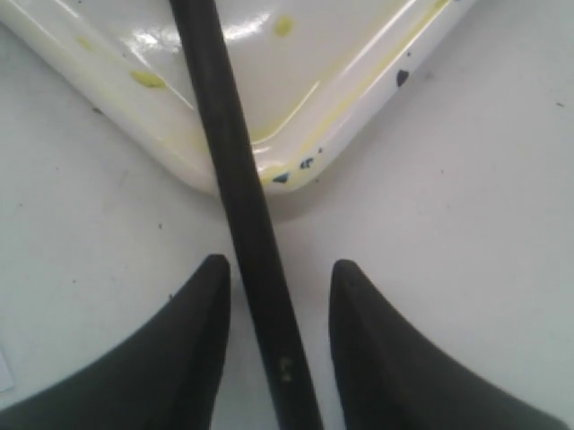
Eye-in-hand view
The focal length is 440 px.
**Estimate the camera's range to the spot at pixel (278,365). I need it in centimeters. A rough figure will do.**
10 centimeters

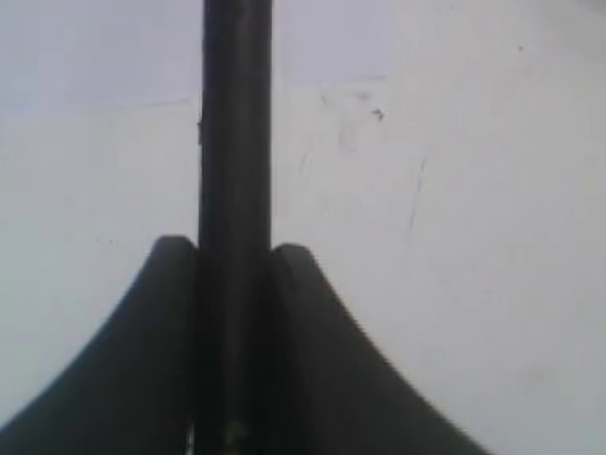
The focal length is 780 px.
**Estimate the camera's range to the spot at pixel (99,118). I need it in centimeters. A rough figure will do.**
23 centimeters

